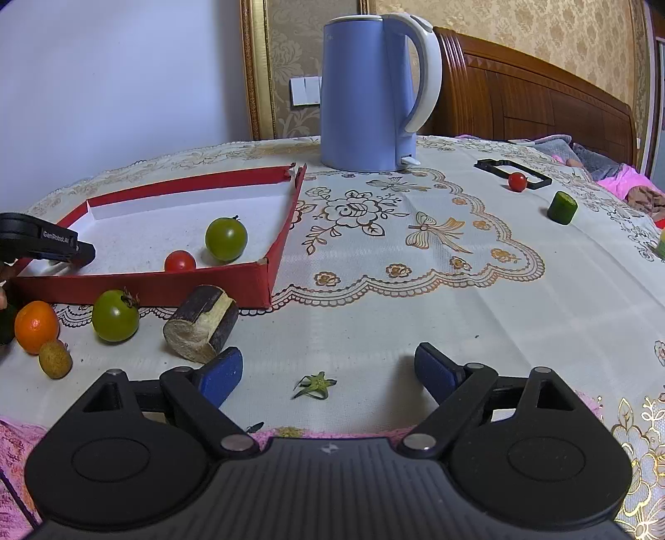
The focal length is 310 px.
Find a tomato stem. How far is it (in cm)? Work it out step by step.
Position in the image: (315, 384)
Edge pixels: (296, 384), (332, 385)
Apparent span = √((332 − 296)² + (385 − 384)²) = 36 px
Physical span ≈ 1.8 cm
Distance from the camera = focal length × physical span / apparent span = 310 × 1.8 / 36 = 15.5 cm
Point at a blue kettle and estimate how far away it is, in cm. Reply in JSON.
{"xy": [374, 91], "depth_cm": 34.6}
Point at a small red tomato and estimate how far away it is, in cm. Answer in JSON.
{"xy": [516, 181], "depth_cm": 34.6}
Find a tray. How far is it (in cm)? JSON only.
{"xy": [166, 286], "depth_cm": 18.1}
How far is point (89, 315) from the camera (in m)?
0.193
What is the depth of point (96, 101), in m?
0.680
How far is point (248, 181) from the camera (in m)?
0.327
